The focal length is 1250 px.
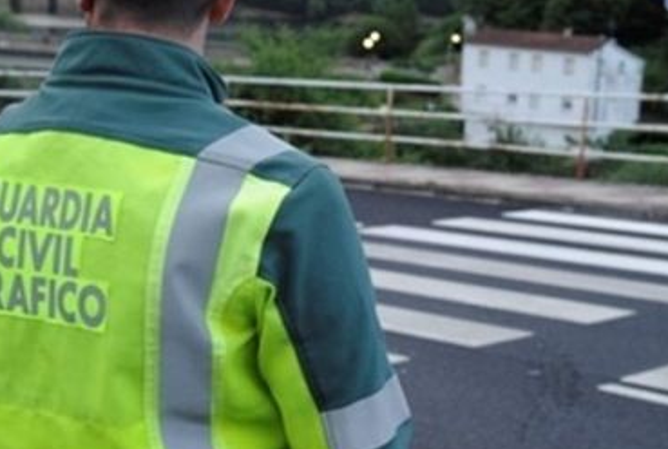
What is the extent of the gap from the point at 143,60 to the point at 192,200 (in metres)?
0.24

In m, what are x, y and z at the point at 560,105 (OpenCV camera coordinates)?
(13.84, -7.26, 75.95)

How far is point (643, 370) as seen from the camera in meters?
6.63

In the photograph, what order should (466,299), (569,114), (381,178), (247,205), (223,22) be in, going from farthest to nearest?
(569,114), (381,178), (466,299), (223,22), (247,205)

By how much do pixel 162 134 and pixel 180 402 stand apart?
0.36 m

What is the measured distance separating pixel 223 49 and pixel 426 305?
4233 centimetres

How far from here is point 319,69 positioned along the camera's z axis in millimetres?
22747

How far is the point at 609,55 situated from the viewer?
78156 millimetres

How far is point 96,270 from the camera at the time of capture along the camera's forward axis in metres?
1.69

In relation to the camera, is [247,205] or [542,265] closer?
[247,205]

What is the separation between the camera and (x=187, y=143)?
5.55 ft

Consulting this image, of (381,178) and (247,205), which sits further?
(381,178)

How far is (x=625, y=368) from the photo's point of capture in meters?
6.66

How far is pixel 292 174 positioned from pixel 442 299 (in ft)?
22.3

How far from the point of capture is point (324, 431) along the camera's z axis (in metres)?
1.70

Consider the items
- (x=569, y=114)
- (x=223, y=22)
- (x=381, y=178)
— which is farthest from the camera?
(x=569, y=114)

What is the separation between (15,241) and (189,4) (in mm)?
413

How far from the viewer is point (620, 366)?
22.0 feet

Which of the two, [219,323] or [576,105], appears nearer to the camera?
[219,323]

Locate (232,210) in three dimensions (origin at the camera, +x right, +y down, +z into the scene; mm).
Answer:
(-131, -18, 1629)

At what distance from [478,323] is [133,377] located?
613 centimetres

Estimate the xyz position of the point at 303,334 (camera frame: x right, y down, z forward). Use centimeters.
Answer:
(-4, 14, 165)

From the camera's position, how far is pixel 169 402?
170cm
